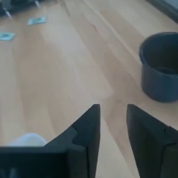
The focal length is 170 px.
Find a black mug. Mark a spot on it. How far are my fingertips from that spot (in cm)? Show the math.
Where the fingertips would meet: at (115, 115), depth ≈ 10.9 cm
Black mug: at (174, 65), depth ≈ 33.7 cm
Forward = object depth - fingertip depth = 33.7 - 10.9 = 22.8 cm
Right of the fingertips ≈ 14.0 cm
Down from the fingertips ≈ -6.0 cm
Distance = √(forward² + right² + down²) = √(22.8² + 14.0² + (-6.0)²) = 27.4 cm
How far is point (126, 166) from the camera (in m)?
0.268
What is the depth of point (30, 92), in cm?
37.8
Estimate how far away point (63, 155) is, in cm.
3.4
